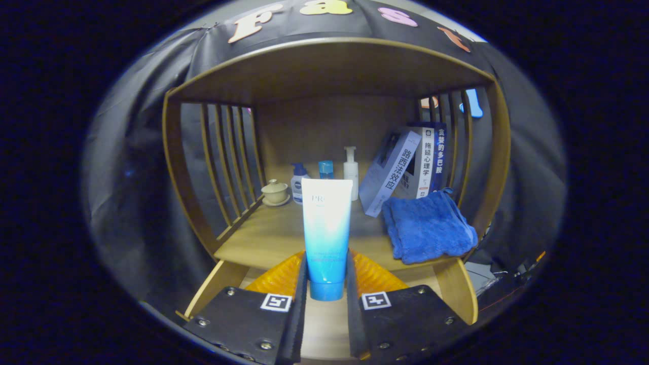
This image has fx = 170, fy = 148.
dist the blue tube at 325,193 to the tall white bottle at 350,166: 33.9 cm
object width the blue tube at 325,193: 3.4 cm
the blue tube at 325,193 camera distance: 12.2 cm
